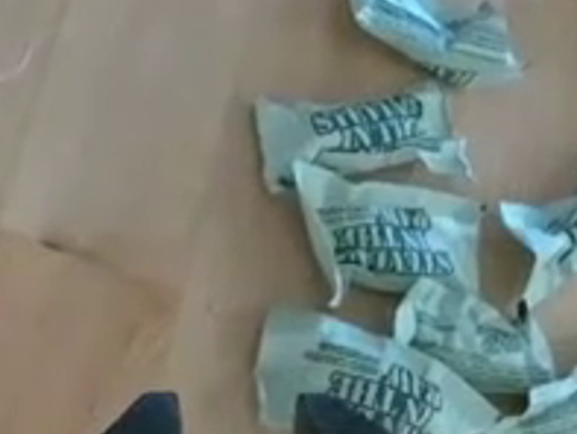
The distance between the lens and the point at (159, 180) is 213 mm.
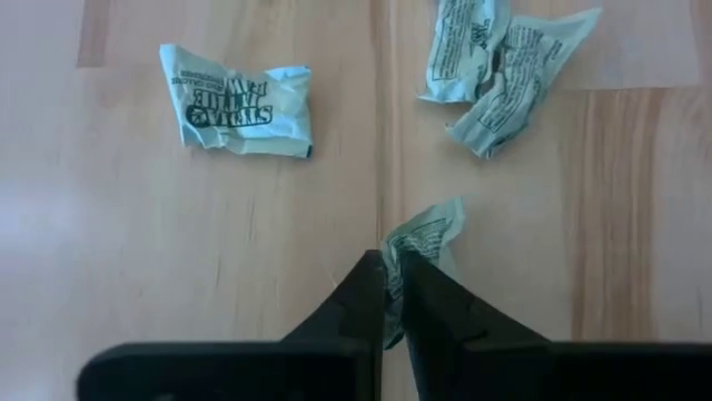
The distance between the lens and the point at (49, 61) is 139 mm.
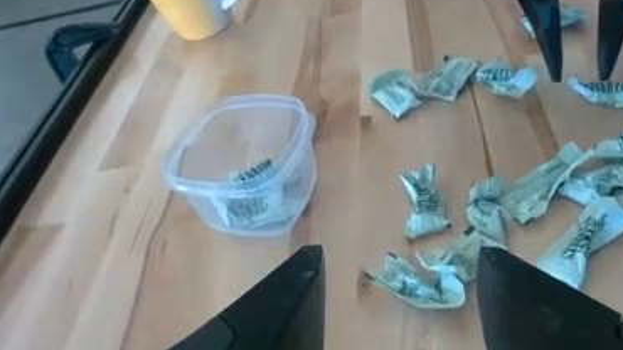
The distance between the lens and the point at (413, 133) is 385 mm.
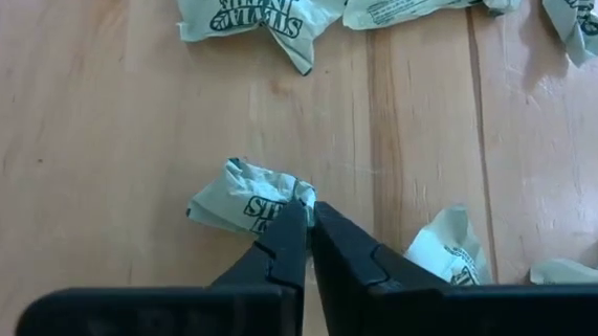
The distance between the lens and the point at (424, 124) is 129 mm.
